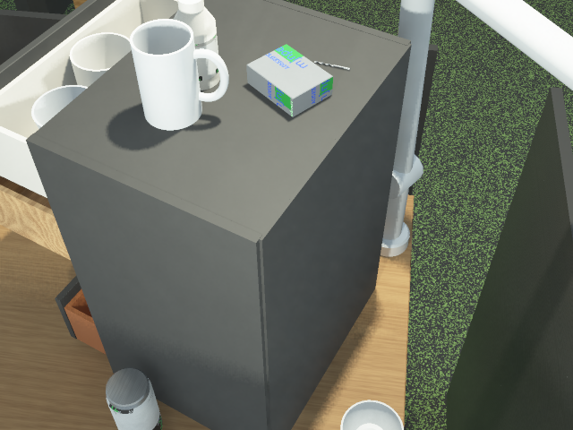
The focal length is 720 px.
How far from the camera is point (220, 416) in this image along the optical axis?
3.716 ft

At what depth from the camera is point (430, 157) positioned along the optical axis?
284.9cm

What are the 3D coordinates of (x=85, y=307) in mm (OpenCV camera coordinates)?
(-352, 162, 1271)

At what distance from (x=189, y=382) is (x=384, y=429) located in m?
0.34

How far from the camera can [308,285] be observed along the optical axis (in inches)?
37.86

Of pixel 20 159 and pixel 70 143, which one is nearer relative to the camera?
pixel 70 143

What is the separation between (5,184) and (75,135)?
33.2 centimetres

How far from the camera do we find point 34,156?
0.86 meters

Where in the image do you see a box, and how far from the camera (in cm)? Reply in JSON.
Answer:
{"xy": [289, 80], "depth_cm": 87.0}

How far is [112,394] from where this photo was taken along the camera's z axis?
108.6 centimetres

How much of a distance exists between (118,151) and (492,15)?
50.0 cm

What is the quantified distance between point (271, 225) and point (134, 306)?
0.34 m

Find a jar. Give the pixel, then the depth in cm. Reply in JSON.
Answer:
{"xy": [132, 400], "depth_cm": 107.9}

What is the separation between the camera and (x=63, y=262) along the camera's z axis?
1430mm

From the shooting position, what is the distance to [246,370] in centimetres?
96.6

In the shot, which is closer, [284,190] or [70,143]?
[284,190]

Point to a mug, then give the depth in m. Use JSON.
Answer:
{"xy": [172, 73], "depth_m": 0.796}

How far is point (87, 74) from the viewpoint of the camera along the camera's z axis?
39.80 inches

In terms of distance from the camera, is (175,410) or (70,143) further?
(175,410)

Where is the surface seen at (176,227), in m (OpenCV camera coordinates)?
(-0.122, 0.014, 0.804)
